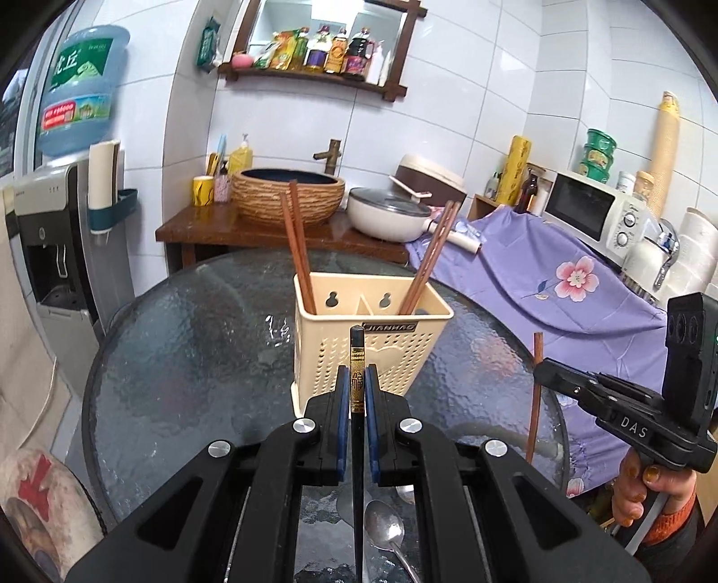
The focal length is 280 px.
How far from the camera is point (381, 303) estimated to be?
30.0 centimetres

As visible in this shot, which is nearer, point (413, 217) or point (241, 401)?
point (241, 401)

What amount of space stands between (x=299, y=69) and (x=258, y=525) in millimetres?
1170

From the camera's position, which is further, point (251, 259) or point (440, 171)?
point (440, 171)

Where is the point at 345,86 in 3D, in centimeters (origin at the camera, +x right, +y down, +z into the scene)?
(-5.4, -88.2, 87.6)

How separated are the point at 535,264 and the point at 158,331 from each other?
3.498 feet

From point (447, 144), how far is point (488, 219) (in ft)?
1.34

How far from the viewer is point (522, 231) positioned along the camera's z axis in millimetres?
916

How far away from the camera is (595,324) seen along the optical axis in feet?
1.87

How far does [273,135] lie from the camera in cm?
94.2

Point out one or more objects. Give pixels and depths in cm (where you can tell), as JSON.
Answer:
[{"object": "spoon", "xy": [386, 534], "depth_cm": 18.0}, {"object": "table", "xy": [189, 381], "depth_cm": 29.1}, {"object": "holder", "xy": [382, 354], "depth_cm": 25.0}, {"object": "black chopstick", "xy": [358, 359]}]

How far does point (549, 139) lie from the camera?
907mm

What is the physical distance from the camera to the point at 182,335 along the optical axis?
0.35 m

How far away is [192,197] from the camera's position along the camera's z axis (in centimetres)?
87.4

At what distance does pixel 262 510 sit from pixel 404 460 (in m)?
0.04

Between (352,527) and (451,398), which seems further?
(451,398)

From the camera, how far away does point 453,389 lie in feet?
1.24

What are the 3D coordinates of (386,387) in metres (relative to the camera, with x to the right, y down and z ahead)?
(0.030, 0.093, 0.291)
